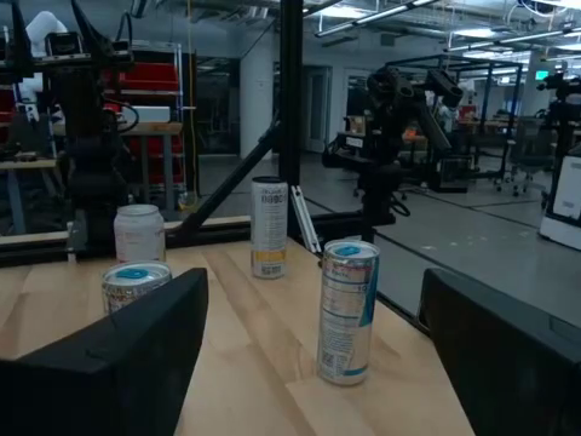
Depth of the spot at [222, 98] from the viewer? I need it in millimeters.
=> approximately 5628 millimeters
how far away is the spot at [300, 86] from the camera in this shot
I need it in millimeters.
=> approximately 794 millimeters
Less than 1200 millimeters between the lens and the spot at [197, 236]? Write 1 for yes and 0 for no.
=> 1
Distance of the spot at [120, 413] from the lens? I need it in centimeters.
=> approximately 6.1 centimeters
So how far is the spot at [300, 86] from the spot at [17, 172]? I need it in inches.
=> approximately 107.8 inches
